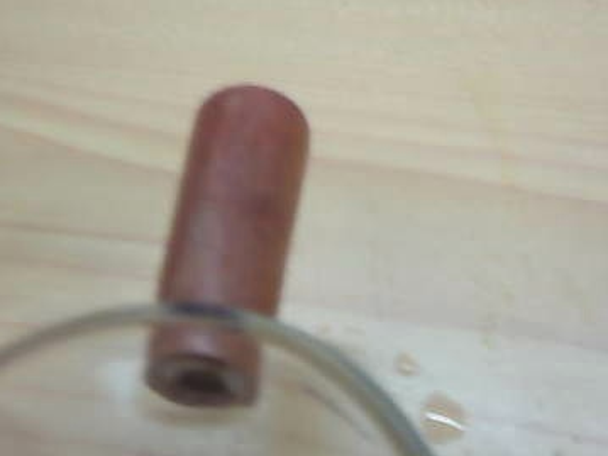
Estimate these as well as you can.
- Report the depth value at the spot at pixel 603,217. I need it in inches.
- 5.8 inches
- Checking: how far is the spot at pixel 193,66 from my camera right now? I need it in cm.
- 19.8 centimeters
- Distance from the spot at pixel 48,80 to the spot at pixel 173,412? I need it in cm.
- 10.9 centimeters
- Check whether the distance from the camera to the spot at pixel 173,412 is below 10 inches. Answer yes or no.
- Yes
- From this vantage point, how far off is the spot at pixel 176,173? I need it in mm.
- 173 millimeters
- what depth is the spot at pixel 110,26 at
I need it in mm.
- 218 millimeters
